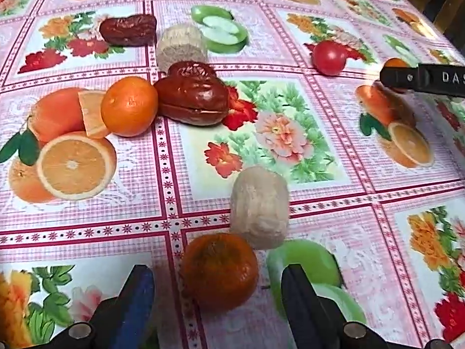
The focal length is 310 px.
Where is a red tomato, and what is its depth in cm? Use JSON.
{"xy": [329, 57], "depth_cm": 22.0}
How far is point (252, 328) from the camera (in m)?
0.128
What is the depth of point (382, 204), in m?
0.176
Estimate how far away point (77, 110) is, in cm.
17.6
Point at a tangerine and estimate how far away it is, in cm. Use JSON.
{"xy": [219, 271], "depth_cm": 11.3}
